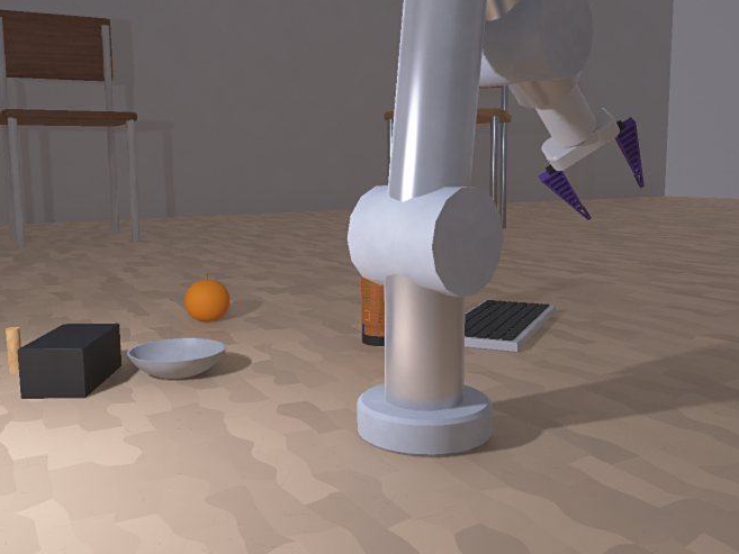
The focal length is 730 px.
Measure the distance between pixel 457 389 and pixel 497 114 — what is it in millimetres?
2024

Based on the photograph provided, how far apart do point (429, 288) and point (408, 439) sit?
0.455ft

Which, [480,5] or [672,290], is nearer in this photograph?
[480,5]

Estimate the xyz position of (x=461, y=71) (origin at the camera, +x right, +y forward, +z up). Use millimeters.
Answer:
(83, 653, 186)

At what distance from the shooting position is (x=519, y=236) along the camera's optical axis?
104.78 inches

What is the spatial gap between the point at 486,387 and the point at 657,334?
0.405 meters

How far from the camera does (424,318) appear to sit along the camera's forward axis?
0.670 meters

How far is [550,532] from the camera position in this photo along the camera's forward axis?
20.87 inches

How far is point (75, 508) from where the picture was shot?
1.859 ft

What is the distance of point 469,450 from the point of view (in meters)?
0.675

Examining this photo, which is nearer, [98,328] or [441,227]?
[441,227]

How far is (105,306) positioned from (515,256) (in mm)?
1164

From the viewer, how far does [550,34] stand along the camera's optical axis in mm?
716

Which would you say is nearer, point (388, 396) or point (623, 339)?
point (388, 396)

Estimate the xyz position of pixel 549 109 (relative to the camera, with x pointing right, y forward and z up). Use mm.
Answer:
(201, 812, 188)

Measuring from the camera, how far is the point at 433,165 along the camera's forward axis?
2.148 feet

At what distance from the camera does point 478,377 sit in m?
0.912
